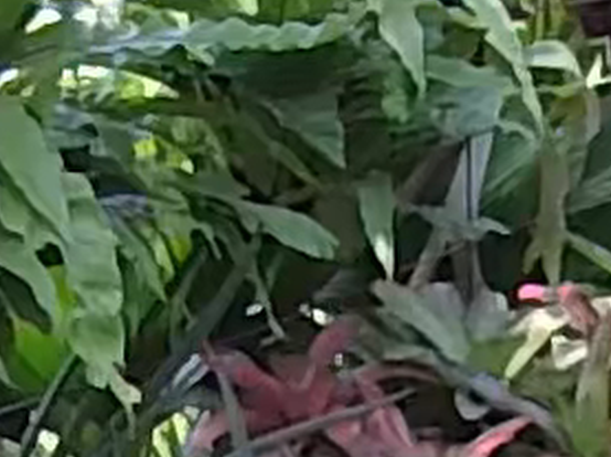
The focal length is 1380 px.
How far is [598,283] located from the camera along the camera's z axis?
2.01 metres

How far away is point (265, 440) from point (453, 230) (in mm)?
707

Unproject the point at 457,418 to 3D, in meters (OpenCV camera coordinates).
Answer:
(0.169, 0.213, 1.586)

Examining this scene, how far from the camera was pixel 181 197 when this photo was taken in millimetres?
1213

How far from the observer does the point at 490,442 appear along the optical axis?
1440 millimetres

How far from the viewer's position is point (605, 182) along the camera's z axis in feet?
7.10

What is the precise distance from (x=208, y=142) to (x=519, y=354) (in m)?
0.48

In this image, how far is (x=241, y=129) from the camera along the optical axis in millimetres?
1441

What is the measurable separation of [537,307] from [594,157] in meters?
0.63

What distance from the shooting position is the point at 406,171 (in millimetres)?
1932

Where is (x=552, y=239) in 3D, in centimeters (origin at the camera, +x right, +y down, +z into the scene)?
(30.0, 1.3, 172.4)

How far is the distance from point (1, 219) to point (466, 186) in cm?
98.4

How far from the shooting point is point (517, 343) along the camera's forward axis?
1648mm

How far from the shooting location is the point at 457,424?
160.1 centimetres

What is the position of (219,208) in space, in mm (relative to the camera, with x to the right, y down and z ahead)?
(-76, -17, 1216)

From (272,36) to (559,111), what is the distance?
928mm

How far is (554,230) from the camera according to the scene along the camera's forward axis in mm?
1723
